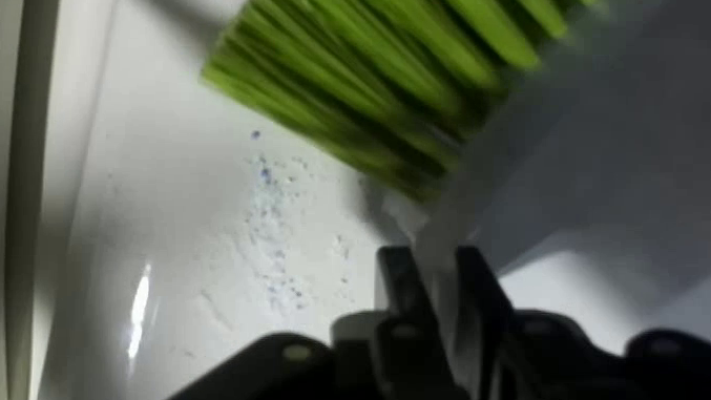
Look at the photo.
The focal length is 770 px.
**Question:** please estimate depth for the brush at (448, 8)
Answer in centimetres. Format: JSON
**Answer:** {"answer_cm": 15.2}

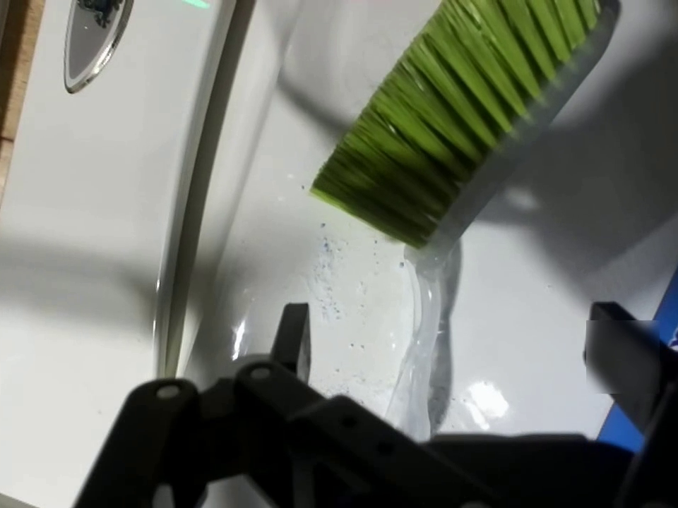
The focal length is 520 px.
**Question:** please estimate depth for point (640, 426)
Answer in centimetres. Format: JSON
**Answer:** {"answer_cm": 12.9}

